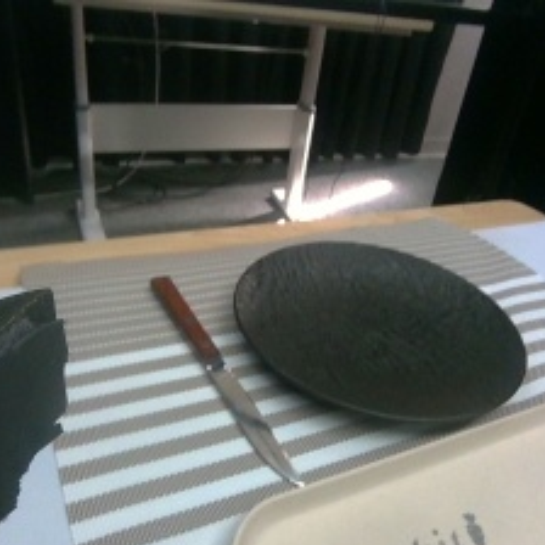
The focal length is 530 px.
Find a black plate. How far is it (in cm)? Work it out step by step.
Location: (373, 329)
Edges: (234, 295), (525, 367)
Apparent size = √((525 − 234)² + (367 − 295)²) = 300 px
Physical size ≈ 20.2 cm
Distance = focal length × physical size / apparent size = 530 × 20.2 / 300 = 35.7 cm
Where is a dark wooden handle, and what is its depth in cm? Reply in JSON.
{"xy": [164, 285], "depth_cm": 40.0}
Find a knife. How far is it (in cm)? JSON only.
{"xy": [251, 424], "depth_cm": 30.5}
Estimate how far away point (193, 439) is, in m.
0.294
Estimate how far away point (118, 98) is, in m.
1.899
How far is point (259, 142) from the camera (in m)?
1.885
